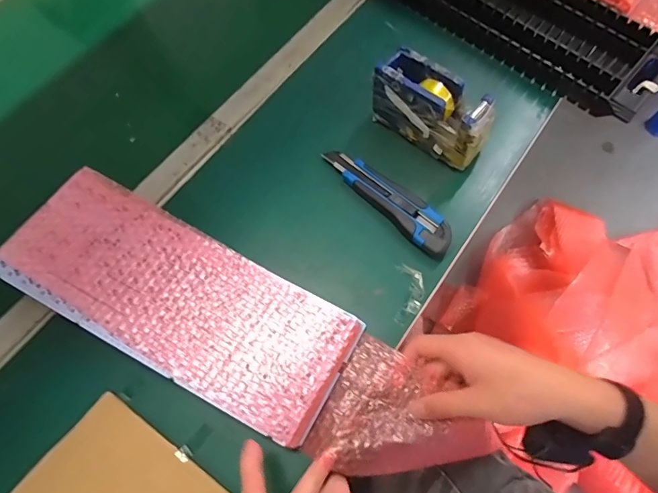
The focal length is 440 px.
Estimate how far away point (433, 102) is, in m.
0.464
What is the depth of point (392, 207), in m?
0.471
